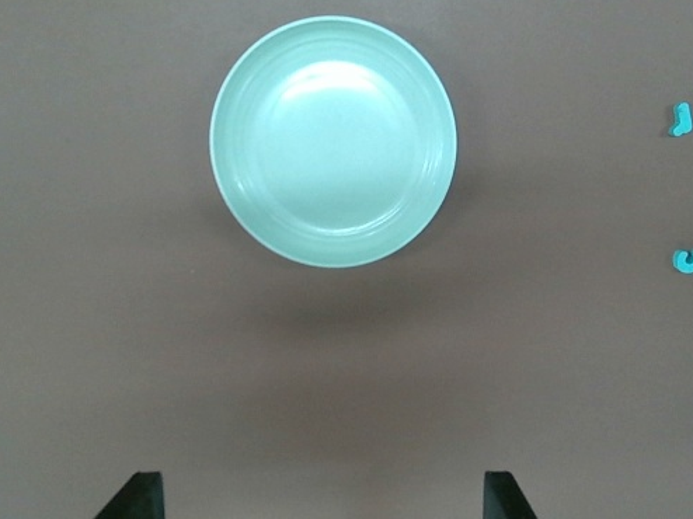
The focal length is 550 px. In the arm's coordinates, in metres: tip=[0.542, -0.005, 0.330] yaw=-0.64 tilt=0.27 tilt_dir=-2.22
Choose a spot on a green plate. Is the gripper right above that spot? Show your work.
Green plate: at (334, 140)
Where the gripper would land: (346, 216)
Gap right in the image ≈ -0.008 m
Gap up in the image ≈ 0.064 m
Image right, in the arm's axes = (cos(yaw), sin(yaw)) = (cos(-0.64), sin(-0.64)) = (0.802, -0.597)
Image up, in the arm's axes = (-sin(yaw), cos(yaw)) = (0.597, 0.802)
Move = gap right × image right + gap up × image up = -0.008 × (0.802, -0.597) + 0.064 × (0.597, 0.802) = (0.032, 0.056) m
Target = tip + move = (0.542, -0.005) + (0.032, 0.056) = (0.574, 0.051) m
Length of the move = √(0.032² + 0.056²) = 0.064 m
Lined up (within 0.02 m)? 0.064 ≥ 0.02, so no
